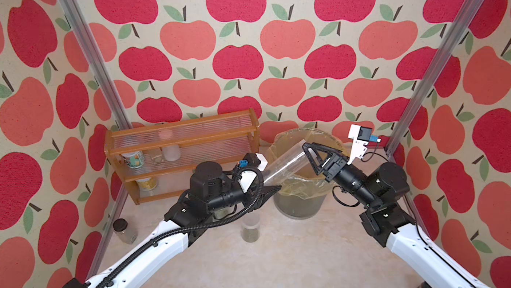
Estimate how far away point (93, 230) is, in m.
0.947
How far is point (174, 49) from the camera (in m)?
0.932
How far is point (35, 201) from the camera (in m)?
0.677
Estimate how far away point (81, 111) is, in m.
0.880
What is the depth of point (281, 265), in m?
0.892
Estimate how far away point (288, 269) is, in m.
0.886
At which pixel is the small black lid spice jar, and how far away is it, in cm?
(129, 236), 91.0 cm
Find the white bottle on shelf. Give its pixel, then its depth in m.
(172, 153), 0.969 m
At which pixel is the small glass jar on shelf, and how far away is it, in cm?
(158, 161), 96.5 cm
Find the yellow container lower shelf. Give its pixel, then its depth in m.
(146, 184), 1.038 m
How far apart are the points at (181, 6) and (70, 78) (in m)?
0.409
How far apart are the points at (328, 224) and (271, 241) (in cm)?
22.3
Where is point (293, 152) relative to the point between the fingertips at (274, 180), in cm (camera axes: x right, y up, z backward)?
4.2, 7.0, 3.9
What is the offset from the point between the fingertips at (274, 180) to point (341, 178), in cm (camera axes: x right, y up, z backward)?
14.4, 0.6, 8.1
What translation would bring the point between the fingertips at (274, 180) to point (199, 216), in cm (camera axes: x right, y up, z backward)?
-17.1, -7.2, 13.6
